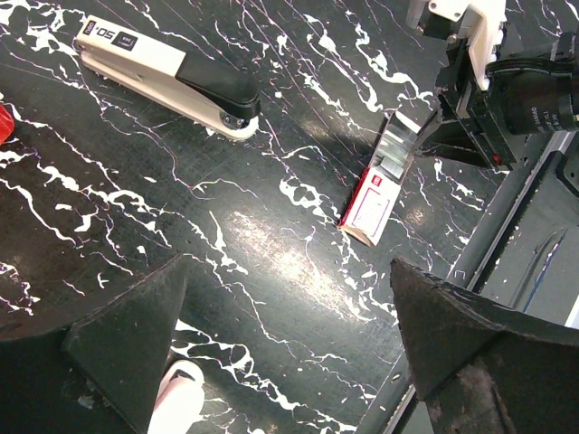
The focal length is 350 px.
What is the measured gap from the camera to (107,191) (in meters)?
0.289

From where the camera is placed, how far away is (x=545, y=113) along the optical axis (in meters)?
0.221

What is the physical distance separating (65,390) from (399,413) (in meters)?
0.358

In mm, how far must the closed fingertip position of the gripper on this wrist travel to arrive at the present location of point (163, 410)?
166

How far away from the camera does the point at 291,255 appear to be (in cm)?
32.9

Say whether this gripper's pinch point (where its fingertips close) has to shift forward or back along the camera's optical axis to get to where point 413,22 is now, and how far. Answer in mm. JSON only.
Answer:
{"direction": "forward", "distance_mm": 55}

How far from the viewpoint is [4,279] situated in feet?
0.865

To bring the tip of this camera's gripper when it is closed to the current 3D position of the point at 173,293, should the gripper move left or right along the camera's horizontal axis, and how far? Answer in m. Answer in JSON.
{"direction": "left", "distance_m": 0.043}

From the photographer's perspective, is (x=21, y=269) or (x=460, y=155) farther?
(x=460, y=155)

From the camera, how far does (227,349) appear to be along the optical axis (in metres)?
0.305

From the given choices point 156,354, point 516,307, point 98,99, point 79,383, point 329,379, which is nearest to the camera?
point 79,383

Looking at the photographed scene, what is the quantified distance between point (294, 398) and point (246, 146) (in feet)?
0.766

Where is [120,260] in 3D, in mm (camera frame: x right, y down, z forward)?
(-139, 33, 288)

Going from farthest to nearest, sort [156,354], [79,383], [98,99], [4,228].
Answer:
[98,99]
[4,228]
[156,354]
[79,383]

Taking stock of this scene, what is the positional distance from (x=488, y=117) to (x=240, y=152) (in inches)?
7.85

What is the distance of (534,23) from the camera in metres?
0.446

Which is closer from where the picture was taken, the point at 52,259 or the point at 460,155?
the point at 52,259

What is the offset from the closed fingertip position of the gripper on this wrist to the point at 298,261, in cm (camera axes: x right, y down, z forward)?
(1.0, 1.9, 18.1)

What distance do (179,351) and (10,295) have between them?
0.439ft

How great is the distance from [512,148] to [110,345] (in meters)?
0.277

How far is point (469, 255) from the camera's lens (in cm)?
38.8

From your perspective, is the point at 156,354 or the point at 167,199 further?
the point at 167,199

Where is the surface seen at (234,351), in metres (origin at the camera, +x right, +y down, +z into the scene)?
(-0.049, 0.114, 0.307)

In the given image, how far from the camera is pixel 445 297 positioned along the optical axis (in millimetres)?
98

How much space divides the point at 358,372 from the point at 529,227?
0.268m

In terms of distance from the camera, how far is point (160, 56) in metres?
0.264

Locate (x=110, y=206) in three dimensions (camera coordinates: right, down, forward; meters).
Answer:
(-0.148, -0.011, 0.289)
